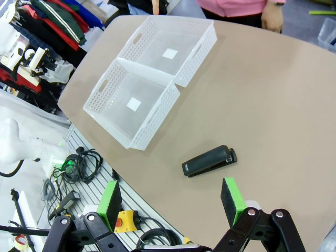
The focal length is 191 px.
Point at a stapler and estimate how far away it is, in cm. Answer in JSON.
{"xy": [208, 161], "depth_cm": 38.3}
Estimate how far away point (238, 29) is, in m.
0.510
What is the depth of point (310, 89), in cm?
35.8
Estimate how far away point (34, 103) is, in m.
2.521
